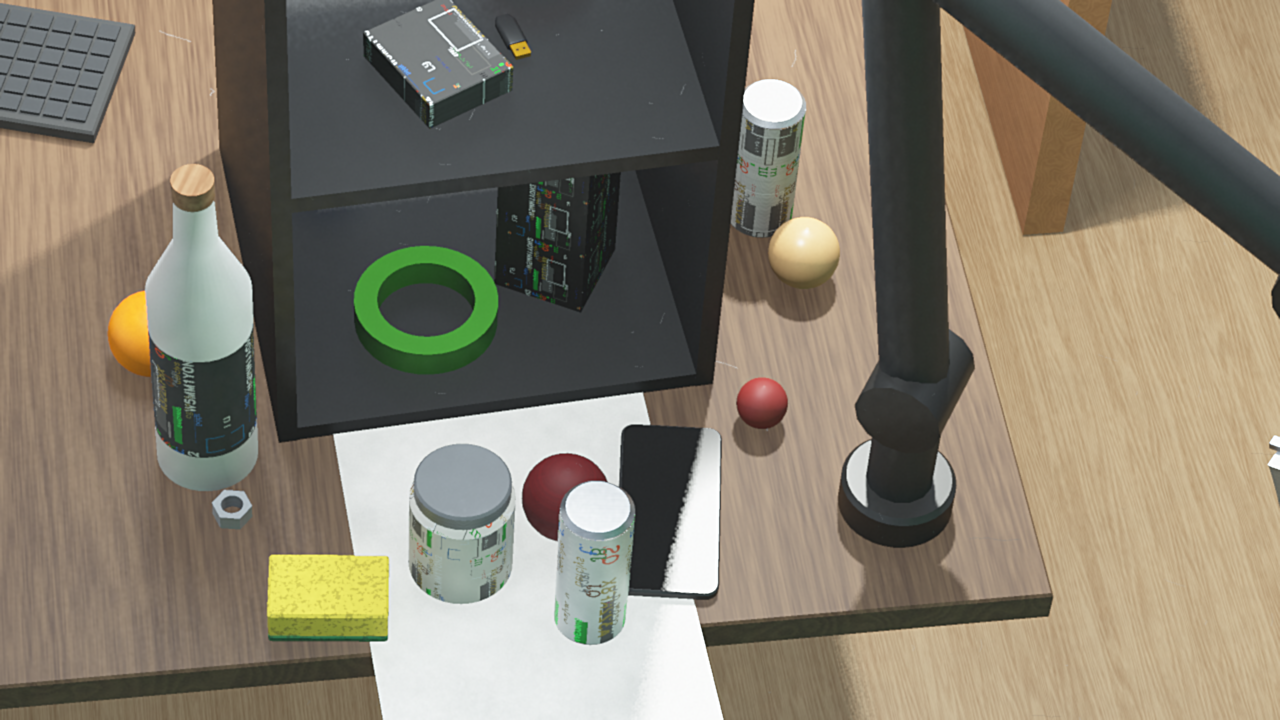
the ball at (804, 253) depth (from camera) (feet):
9.4
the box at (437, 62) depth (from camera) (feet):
8.7
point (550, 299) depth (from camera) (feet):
9.4
